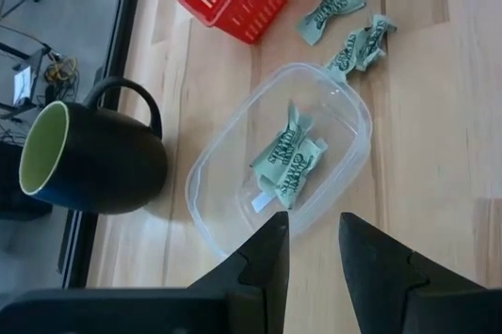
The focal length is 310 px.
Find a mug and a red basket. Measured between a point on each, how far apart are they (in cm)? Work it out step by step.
Mug: pixel (92, 168), depth: about 25.4 cm
Red basket: pixel (241, 17), depth: about 27.5 cm
Offset in the image plane: about 18.4 cm
Depth offset = 27.5 - 25.4 = 2.1 cm
Distance = sqrt(offset in the image plane^2 + depth offset^2) = sqrt(18.4^2 + 2.1^2) = 18.5 cm
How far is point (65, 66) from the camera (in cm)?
252.4
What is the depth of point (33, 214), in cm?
212.5
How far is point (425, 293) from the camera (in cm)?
5.5
